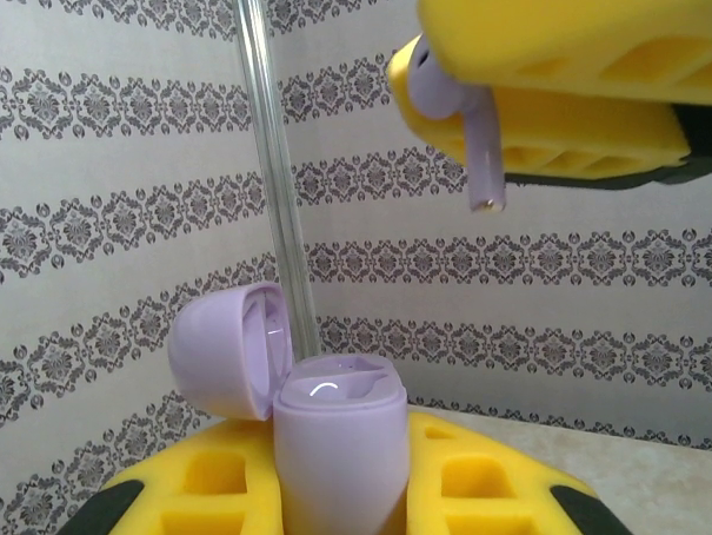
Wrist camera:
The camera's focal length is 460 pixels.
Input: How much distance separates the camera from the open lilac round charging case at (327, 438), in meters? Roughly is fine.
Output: 0.06 m
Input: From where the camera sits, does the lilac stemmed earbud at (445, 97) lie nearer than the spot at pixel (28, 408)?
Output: yes
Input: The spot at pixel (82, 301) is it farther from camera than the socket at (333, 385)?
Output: yes
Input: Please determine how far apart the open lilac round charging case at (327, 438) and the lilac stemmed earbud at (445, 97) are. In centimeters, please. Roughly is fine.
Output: 6 cm
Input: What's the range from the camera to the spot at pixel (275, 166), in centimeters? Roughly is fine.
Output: 76 cm
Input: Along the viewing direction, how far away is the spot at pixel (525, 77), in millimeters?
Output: 65 mm
